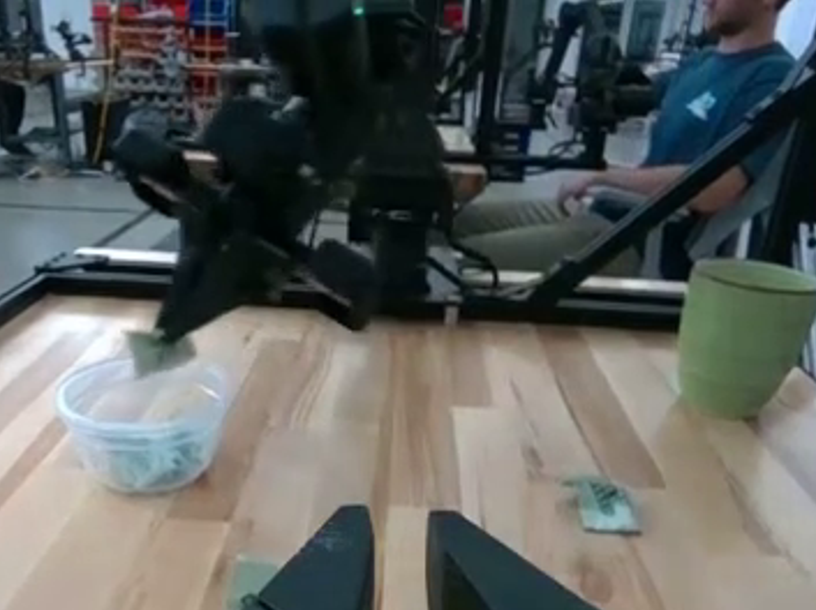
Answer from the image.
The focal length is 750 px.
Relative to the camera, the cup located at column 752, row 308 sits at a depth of 52.2 cm.
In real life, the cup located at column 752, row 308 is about 12.0 cm long.
